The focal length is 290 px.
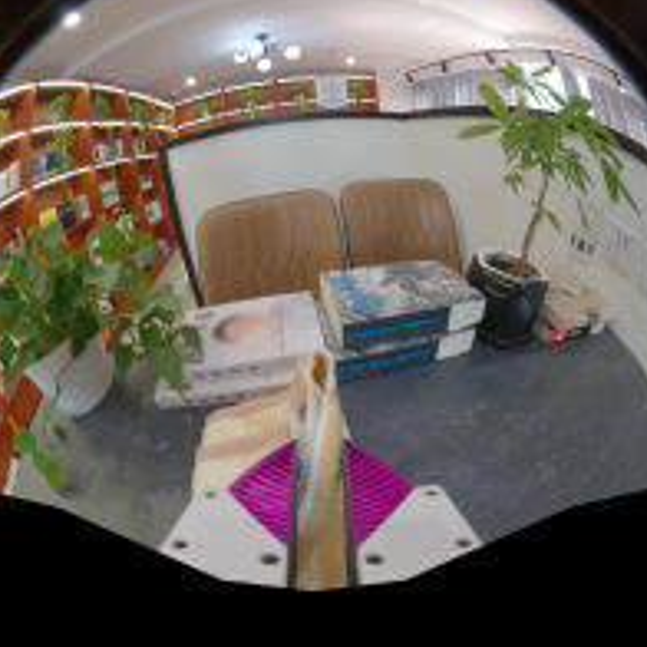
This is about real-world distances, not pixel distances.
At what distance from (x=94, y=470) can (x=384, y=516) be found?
38.5 cm

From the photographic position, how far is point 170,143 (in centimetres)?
99.5

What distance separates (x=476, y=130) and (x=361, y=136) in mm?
973

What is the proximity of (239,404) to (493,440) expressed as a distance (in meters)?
0.307

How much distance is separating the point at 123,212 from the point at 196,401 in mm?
2787

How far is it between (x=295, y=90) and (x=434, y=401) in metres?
4.844

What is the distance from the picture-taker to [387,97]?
11.319 ft

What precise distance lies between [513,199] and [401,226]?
1.309 ft

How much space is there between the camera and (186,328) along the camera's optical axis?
1.199 ft

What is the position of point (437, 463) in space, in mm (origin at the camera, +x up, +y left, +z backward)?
(-144, -119, -257)

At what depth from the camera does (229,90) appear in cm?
316.2

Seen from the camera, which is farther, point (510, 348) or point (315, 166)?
point (315, 166)

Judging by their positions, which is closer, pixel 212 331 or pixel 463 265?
pixel 212 331

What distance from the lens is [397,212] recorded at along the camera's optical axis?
894mm

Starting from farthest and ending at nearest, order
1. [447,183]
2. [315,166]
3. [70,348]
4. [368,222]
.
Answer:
[315,166] → [447,183] → [368,222] → [70,348]

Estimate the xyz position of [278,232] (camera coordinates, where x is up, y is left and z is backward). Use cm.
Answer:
(25.8, 12.5, -78.6)

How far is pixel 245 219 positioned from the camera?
0.759m

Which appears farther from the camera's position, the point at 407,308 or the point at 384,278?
the point at 384,278

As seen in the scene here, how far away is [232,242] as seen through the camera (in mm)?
769

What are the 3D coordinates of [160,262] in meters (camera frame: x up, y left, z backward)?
(0.738, 1.933, -2.989)

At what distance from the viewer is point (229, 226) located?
75.5 cm

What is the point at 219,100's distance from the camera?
3.238 meters

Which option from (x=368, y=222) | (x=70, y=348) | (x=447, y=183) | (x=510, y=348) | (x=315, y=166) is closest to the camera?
(x=70, y=348)
